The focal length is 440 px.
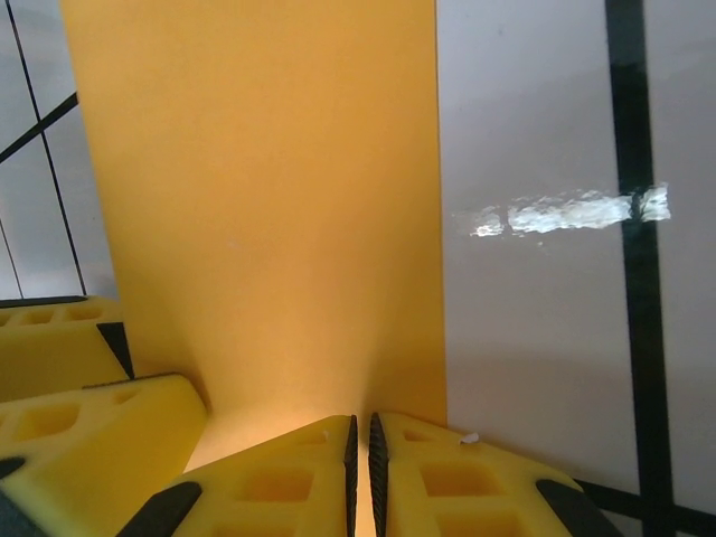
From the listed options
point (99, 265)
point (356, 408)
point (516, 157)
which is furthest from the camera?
point (99, 265)

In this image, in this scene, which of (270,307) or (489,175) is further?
(270,307)

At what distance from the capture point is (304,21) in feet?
0.246

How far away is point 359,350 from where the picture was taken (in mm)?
86

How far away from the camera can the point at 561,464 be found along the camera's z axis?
0.070m

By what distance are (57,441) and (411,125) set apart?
8.5 centimetres

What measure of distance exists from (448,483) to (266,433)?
53 mm

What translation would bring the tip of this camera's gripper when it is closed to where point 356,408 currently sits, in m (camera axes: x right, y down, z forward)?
(-0.002, -0.006, -0.002)

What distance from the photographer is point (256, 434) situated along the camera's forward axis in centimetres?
11.0

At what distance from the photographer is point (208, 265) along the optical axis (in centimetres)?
9.9

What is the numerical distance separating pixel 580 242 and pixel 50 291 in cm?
23.7

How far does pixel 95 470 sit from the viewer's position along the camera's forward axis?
0.083 meters

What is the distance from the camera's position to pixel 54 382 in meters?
0.124

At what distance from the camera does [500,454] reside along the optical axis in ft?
0.231

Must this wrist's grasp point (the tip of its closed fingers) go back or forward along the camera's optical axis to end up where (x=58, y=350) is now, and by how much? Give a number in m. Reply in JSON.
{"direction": "forward", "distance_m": 0.030}

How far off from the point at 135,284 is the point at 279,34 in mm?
71

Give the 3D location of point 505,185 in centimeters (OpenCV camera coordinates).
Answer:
(2.2, -1.3, 6.5)

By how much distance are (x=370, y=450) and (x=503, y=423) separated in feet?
0.086

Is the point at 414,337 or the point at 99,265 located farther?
the point at 99,265

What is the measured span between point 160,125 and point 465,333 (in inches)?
2.99

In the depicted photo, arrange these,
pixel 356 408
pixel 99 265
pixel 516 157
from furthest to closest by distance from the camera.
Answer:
pixel 99 265, pixel 356 408, pixel 516 157

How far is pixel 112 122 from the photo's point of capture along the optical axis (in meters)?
0.100

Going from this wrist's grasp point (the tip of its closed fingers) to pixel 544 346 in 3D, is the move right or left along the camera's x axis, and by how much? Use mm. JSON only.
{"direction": "right", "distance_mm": 26}

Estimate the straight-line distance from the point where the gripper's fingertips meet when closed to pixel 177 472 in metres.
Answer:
0.048

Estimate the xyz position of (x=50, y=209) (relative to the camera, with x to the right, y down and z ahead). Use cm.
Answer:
(-13.2, -2.7, 18.8)

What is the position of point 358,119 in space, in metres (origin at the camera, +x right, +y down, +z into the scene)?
(0.000, -0.026, 0.075)

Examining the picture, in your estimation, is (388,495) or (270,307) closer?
(388,495)
